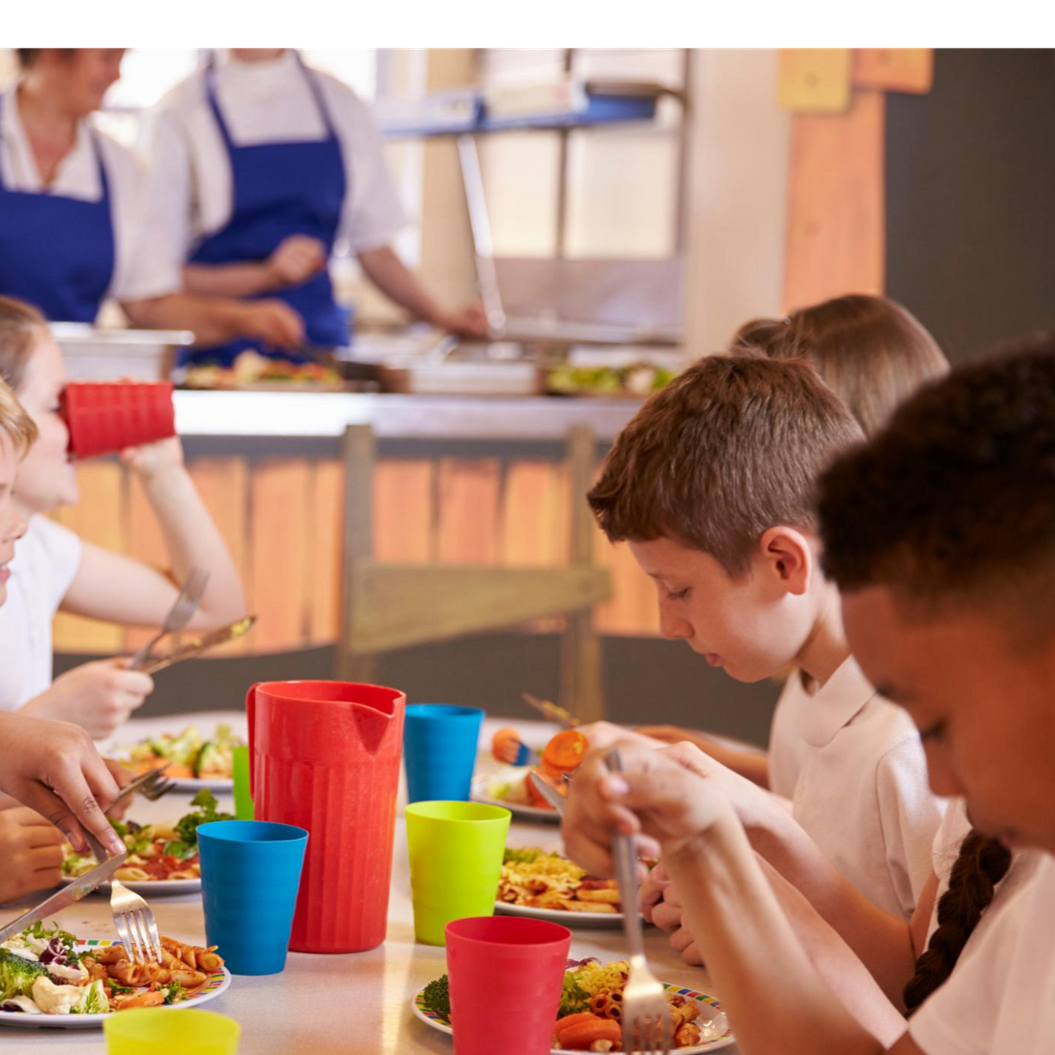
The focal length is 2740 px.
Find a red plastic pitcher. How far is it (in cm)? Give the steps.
Location: (330, 800)
Edge pixels: (315, 680), (351, 952)
Size in the image = √((351 - 315)² + (952 - 680)²) = 274 px
Physical size ≈ 20.0 cm
Distance = focal length × physical size / size in the image = 2740 × 20.0 / 274 = 200.0 cm
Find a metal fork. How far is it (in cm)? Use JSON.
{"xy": [642, 980], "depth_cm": 154.6}
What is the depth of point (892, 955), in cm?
199.8
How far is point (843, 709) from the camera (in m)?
2.137
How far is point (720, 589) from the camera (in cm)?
211.1
